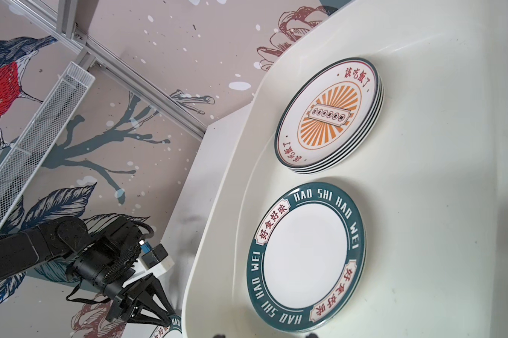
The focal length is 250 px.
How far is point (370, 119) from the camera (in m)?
0.32
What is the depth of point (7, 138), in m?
0.58
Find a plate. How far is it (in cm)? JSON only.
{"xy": [306, 255], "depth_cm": 33.5}
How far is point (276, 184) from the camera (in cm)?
44.0
